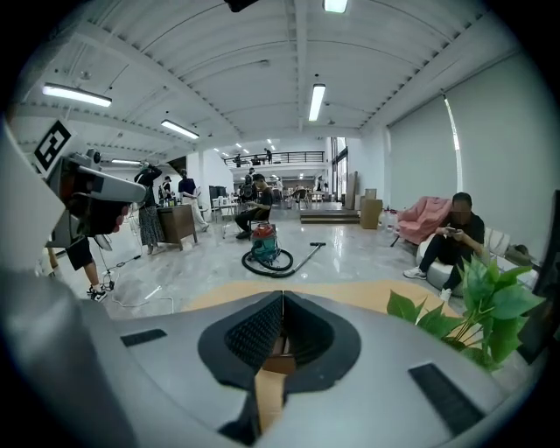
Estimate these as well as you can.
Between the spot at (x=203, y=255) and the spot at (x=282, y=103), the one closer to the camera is the spot at (x=203, y=255).
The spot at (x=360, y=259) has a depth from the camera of 1.57m.
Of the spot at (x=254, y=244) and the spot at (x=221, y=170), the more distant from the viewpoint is the spot at (x=221, y=170).
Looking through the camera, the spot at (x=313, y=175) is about 5.54m away.
